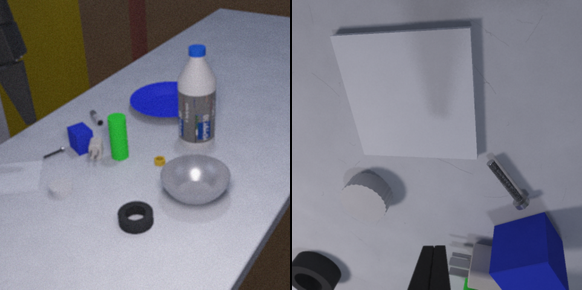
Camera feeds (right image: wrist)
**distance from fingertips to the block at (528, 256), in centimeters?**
Something like 8.9 centimeters.

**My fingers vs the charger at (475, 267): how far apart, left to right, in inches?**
Roughly 1.0 inches to the right.

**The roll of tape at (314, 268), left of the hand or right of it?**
Left for the roll of tape at (314, 268).

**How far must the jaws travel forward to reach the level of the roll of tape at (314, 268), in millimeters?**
That'd be 135 millimeters.

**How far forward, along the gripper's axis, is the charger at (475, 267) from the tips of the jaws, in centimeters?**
Approximately 7.9 centimeters.

